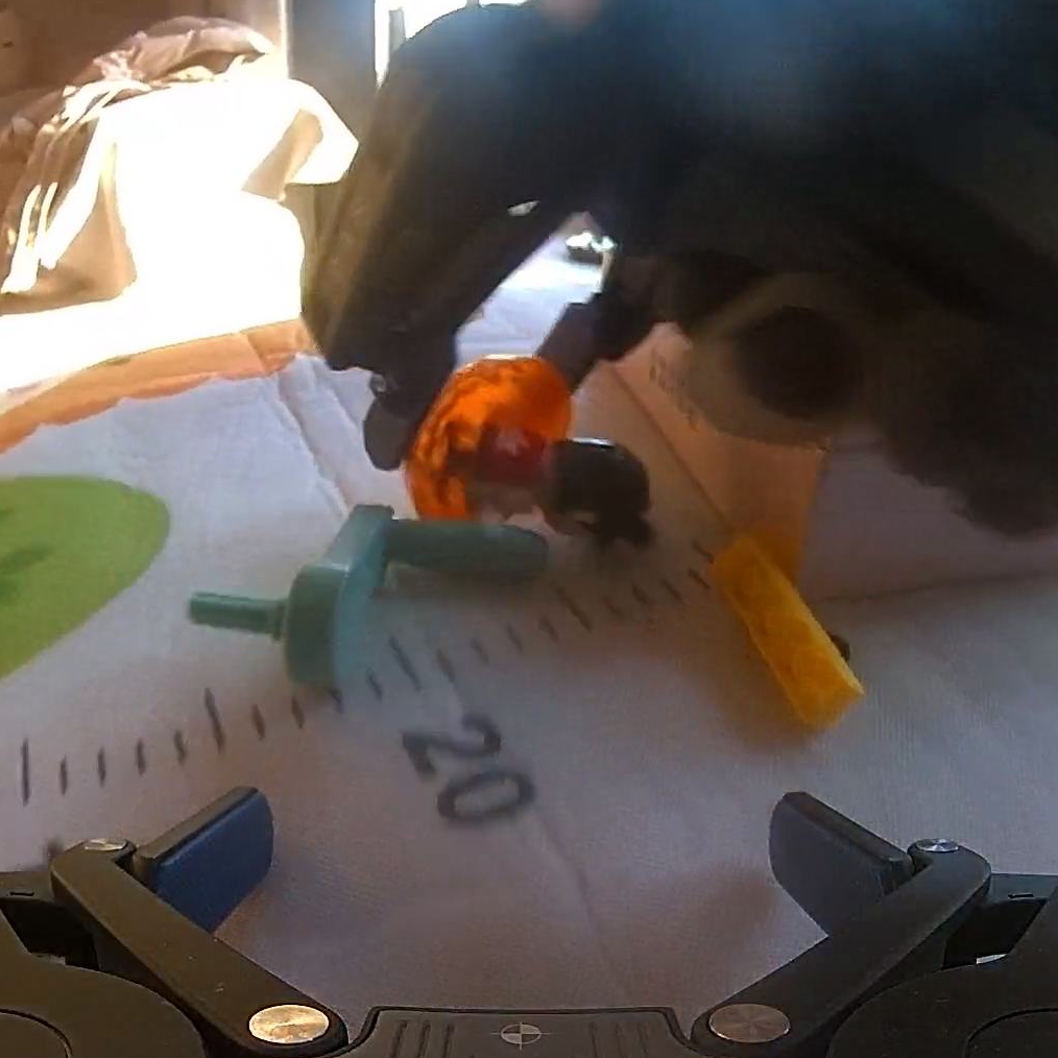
Query: A curtain drawn across the picture starting from the right side would cover which first, the yellow block at (819, 684) or the teal peg toy at (320, 619)?
Result: the yellow block
Query: A person stands across from the camera looking straight at it. To that person, is the yellow block at (819, 684) on the right or left side of the teal peg toy at (320, 619)?
Result: left
Query: Suppose you stand behind the camera facing the same way. Which shoulder, left or right, is the cardboard box at (848, 525) farther from?
Result: left
Query: Suppose a robot drags the cardboard box at (848, 525) a little to the left. Relative to the image, is that toward the centre or away from the centre?
Result: toward the centre
